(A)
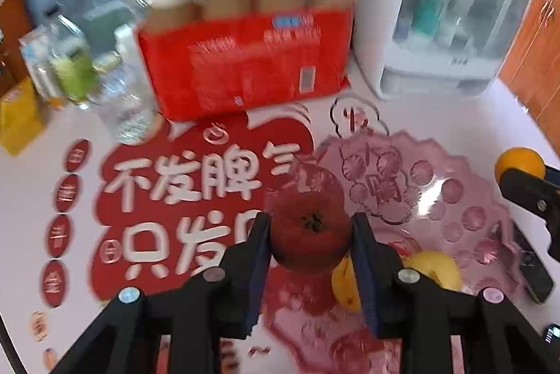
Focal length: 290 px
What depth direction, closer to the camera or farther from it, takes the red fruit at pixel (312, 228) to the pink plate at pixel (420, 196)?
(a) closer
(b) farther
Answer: (b) farther
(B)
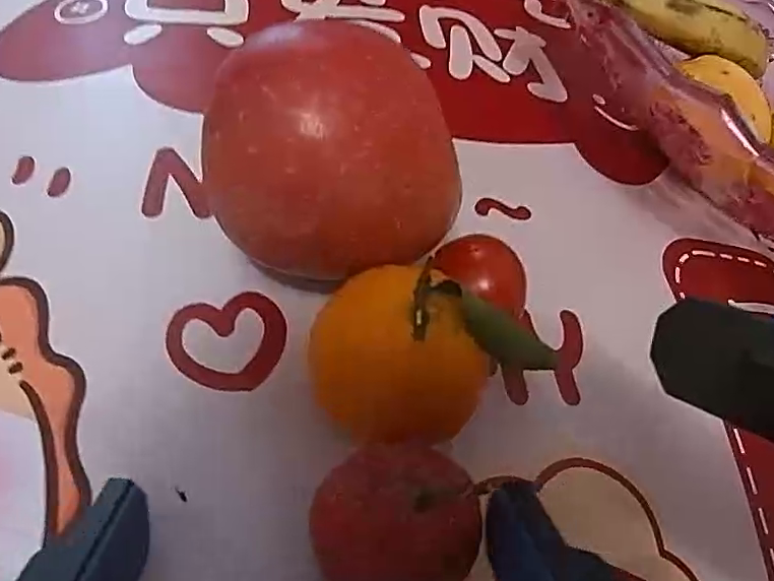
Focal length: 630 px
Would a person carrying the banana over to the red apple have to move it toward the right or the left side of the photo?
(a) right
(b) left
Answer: (b) left
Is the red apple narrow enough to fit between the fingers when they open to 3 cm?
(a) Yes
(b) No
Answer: (b) No
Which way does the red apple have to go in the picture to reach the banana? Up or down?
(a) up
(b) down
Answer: (a) up
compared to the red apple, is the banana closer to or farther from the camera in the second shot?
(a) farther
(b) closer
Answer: (a) farther
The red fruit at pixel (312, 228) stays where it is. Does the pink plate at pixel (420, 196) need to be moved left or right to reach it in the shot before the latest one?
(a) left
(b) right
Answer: (a) left
